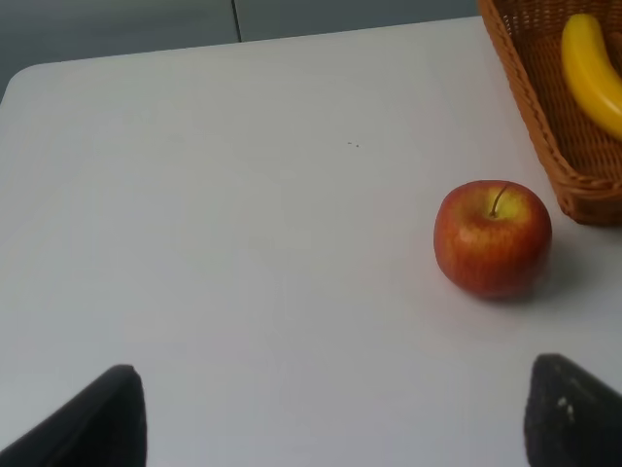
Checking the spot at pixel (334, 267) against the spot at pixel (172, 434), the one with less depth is the spot at pixel (172, 434).
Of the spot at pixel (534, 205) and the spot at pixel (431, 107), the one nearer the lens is the spot at pixel (534, 205).
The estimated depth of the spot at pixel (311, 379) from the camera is 16 inches.
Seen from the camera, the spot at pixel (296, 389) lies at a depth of 16 inches.
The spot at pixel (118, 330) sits 17 inches from the camera.
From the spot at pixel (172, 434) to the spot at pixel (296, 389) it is 3 inches.
